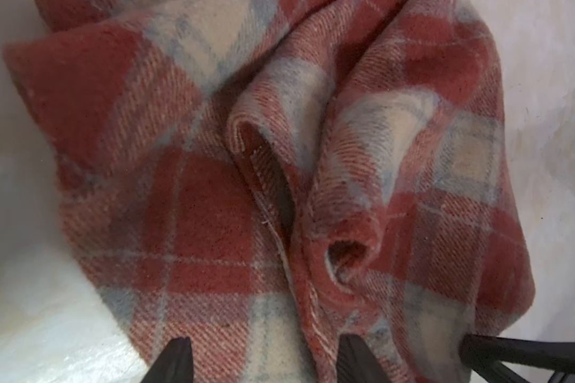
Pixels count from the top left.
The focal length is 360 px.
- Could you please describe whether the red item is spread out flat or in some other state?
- Crumpled, with loose folds
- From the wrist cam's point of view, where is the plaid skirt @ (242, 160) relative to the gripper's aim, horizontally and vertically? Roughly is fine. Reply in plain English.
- 6 mm left and 25 mm up in the gripper's own frame.
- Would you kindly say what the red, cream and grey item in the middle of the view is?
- It is a piece of plaid fabric, though it is not clear whether it is a garment.
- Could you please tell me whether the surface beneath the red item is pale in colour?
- Yes, the surface beneath it is pale.
